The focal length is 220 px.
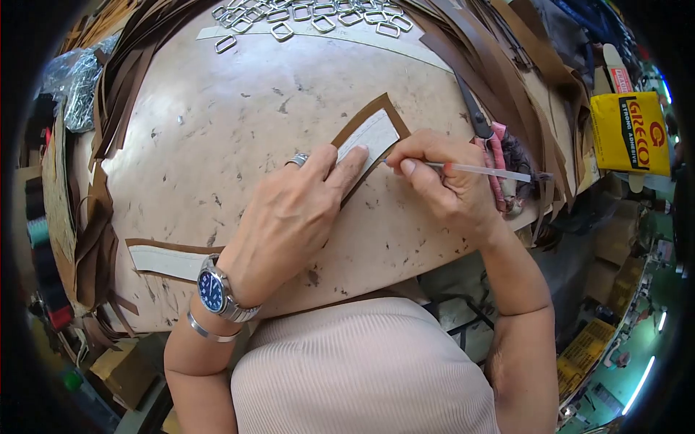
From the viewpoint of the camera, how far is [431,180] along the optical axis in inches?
5.57

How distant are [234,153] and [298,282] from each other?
140 millimetres

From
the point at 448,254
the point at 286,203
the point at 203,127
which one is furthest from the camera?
the point at 448,254

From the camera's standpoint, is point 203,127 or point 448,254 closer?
point 203,127

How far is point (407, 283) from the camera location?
0.339 meters

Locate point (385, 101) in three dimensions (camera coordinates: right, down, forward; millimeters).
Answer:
(31, -111, 185)

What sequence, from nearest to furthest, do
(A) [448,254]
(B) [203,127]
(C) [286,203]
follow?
(C) [286,203] < (B) [203,127] < (A) [448,254]

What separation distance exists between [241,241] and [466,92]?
0.247m

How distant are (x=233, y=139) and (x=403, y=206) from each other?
17.4 cm

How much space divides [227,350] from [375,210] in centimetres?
20.1

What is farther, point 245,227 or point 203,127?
point 203,127

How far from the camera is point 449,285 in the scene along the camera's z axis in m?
1.076

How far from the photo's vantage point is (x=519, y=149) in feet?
0.611

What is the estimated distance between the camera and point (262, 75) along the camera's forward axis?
16.9cm

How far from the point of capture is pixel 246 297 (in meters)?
0.133

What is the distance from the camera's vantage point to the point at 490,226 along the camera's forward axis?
0.156m

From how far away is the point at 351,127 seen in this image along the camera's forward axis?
187 mm

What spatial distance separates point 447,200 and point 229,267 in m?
0.156

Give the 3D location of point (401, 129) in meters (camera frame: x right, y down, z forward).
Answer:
(0.045, -0.084, 0.191)

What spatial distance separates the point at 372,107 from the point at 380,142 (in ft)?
0.114

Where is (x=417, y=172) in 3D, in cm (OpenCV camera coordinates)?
(4.5, -3.3, 14.8)

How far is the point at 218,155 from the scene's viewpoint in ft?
0.585
